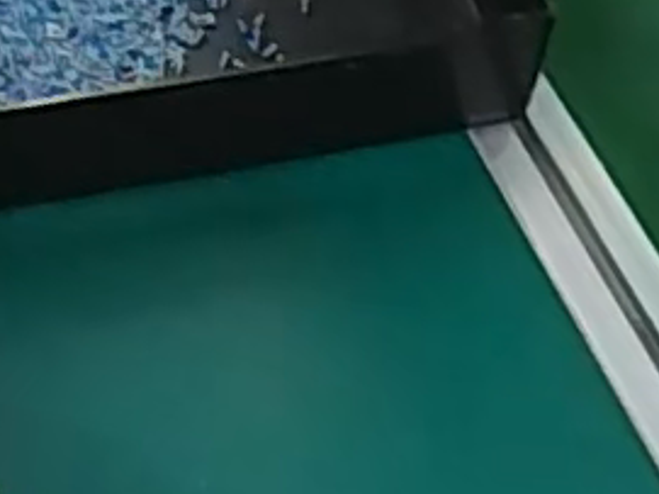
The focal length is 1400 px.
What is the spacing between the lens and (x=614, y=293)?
0.501 metres

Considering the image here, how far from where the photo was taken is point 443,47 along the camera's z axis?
0.499 m

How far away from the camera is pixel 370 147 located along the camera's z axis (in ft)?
1.731

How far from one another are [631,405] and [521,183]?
3.87 inches

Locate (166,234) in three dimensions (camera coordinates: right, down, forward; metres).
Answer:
(-0.058, -0.004, 0.499)

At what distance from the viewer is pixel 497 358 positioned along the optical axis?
0.493 meters

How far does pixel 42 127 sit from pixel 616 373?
21.4cm

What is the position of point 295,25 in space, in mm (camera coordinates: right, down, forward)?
(-13, -88, 554)

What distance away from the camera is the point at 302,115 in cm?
50.4

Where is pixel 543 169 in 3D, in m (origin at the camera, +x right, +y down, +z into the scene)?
(0.082, -0.030, 0.544)

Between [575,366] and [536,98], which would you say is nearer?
[575,366]

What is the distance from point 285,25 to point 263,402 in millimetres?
156

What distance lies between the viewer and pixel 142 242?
1.627 feet

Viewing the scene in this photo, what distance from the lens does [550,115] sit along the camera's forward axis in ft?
1.825

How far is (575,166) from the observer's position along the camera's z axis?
0.543 metres

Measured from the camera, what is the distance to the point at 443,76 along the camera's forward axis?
511 mm

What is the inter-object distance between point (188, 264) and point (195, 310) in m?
0.017

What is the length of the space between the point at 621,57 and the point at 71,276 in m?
0.947

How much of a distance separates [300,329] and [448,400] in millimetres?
57
